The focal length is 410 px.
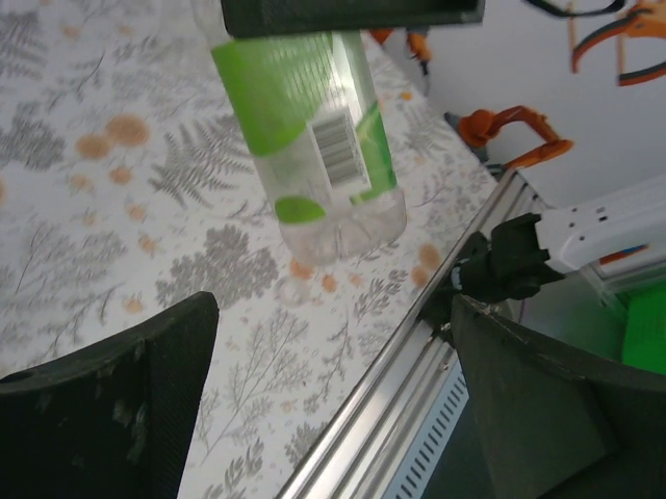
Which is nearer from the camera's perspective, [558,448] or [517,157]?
[558,448]

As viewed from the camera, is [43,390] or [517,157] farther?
[517,157]

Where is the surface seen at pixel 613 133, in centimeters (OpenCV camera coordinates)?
(45.3, -18.6, 64.2)

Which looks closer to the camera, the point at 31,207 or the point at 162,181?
the point at 31,207

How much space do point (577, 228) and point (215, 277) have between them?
0.385 meters

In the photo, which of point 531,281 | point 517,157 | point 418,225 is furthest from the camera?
point 517,157

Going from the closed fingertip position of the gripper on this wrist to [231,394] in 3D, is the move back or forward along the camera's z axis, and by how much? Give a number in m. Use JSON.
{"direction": "forward", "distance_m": 0.236}

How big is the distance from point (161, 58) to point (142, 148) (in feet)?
0.438

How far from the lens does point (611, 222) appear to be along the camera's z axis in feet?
1.332

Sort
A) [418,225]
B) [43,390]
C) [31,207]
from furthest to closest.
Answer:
1. [418,225]
2. [31,207]
3. [43,390]

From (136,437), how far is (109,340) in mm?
24

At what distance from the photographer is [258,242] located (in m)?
0.459

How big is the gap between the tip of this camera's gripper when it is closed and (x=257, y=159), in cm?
6.3

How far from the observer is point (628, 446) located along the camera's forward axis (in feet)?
0.189

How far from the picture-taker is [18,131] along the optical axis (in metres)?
0.381

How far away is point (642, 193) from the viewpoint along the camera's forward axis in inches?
15.32

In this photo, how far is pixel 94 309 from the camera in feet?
1.173

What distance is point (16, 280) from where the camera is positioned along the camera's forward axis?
338 millimetres

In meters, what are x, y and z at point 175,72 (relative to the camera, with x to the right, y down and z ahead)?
(-0.186, -0.216, 0.489)

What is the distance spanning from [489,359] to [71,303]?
0.361 m

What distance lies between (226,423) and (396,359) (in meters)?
0.213

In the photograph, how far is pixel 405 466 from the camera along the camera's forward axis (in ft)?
1.456

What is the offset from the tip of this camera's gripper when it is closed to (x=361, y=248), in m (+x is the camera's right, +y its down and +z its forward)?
(0.013, -0.019, 0.028)

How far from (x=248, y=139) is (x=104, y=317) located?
282mm

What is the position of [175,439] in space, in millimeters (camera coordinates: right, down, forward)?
(-43, 53, 113)

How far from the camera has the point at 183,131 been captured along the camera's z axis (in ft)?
1.526

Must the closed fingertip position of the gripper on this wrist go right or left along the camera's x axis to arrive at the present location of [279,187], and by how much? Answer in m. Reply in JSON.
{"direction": "left", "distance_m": 0.021}
